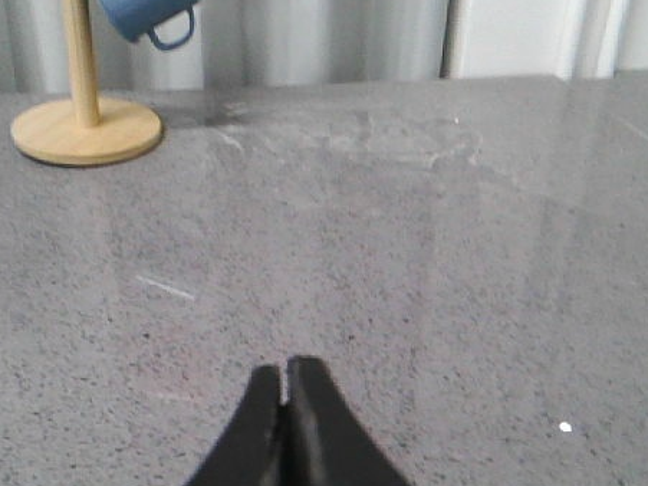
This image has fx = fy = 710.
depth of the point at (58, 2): 68.3 cm
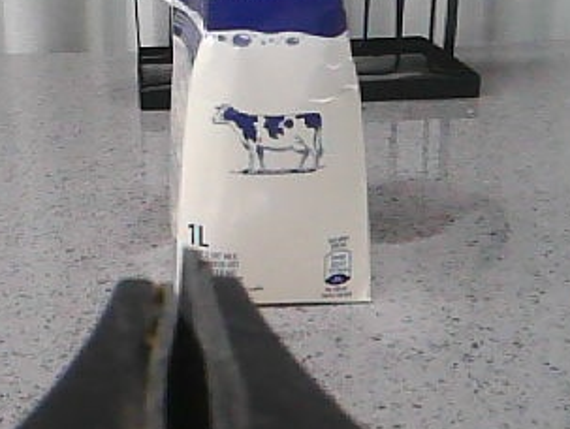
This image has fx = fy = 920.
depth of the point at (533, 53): 75.6 cm
